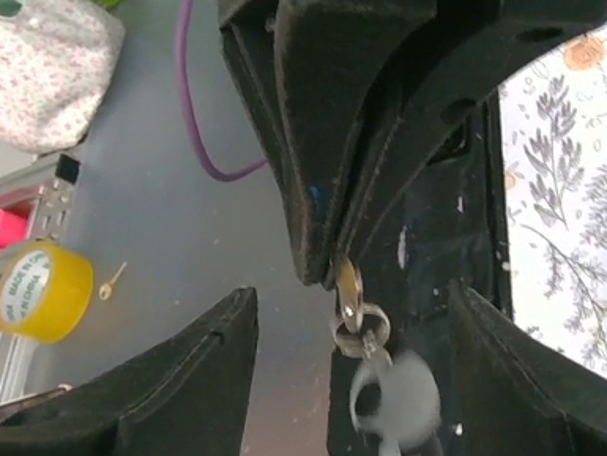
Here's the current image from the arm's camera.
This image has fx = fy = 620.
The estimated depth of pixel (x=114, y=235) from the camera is sixty-seven centimetres.
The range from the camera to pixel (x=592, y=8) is nine centimetres.
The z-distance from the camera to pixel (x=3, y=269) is seventy-three centimetres.
